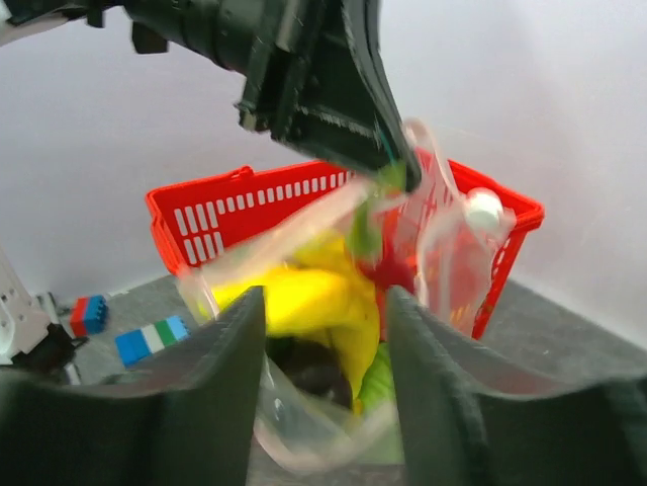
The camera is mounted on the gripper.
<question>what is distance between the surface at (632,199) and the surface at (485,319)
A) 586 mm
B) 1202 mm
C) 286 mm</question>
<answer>C)</answer>
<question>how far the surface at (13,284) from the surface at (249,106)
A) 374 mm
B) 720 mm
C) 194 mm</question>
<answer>A)</answer>
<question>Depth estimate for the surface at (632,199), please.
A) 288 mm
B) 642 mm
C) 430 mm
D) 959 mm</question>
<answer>B)</answer>
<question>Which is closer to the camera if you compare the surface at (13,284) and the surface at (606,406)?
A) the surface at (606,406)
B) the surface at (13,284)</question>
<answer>A)</answer>
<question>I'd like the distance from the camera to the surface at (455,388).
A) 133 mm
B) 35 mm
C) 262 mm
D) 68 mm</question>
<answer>D)</answer>
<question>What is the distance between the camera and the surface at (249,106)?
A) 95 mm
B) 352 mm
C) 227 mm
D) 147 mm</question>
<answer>C)</answer>
